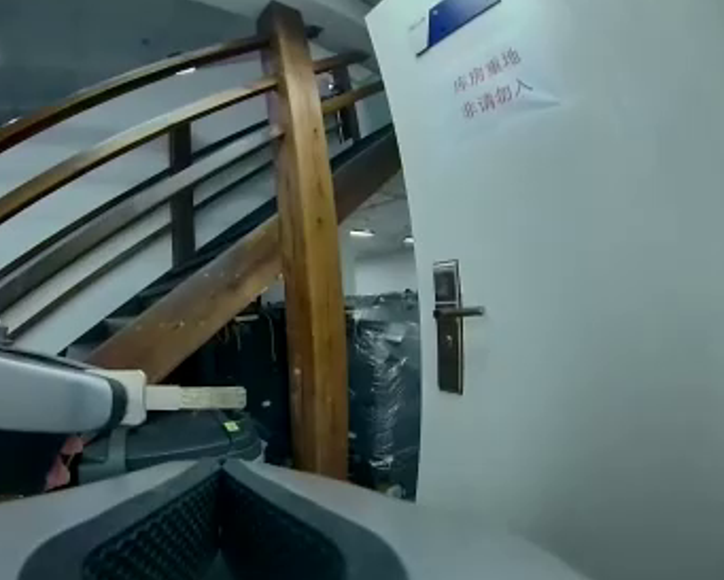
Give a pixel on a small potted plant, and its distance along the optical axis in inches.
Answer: not in this picture
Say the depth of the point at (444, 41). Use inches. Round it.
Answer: approx. 33 inches
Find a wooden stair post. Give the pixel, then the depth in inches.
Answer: (304, 256), 44 inches
